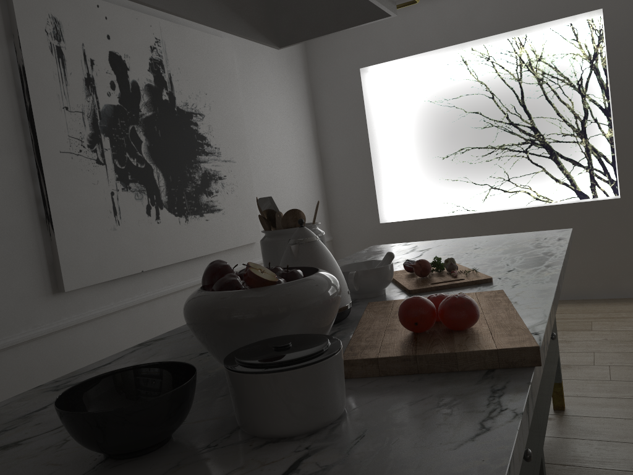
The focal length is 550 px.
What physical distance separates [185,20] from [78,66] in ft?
3.17

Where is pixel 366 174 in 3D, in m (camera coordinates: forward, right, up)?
(4.51, 0.41, 0.52)

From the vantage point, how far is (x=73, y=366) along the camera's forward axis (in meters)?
2.35

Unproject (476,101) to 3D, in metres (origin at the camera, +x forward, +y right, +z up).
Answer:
(4.43, 1.30, 1.10)

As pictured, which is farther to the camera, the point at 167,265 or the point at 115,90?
the point at 167,265

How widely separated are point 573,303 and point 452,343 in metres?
3.36

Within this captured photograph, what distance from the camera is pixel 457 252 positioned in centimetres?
200

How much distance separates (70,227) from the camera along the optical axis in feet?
7.72

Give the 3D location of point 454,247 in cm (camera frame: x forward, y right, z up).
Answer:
(215, 54, -4)

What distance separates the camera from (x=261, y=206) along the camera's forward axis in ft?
4.67

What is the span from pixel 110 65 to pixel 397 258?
167cm

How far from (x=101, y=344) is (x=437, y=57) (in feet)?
11.3

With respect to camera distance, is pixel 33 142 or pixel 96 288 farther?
pixel 96 288

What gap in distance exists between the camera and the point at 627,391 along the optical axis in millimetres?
2310

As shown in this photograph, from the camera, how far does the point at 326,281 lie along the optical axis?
2.95 ft

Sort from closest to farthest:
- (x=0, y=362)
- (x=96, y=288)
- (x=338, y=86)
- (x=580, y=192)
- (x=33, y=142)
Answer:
1. (x=0, y=362)
2. (x=33, y=142)
3. (x=96, y=288)
4. (x=580, y=192)
5. (x=338, y=86)

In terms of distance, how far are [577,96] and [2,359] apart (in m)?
4.04

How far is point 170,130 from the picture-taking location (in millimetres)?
2973

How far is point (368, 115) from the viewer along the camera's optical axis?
4.50 meters

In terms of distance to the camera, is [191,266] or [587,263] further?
[587,263]

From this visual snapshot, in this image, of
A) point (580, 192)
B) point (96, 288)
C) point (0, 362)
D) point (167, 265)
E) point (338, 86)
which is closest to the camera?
point (0, 362)

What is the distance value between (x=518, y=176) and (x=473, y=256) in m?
2.78

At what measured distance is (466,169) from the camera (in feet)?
14.9
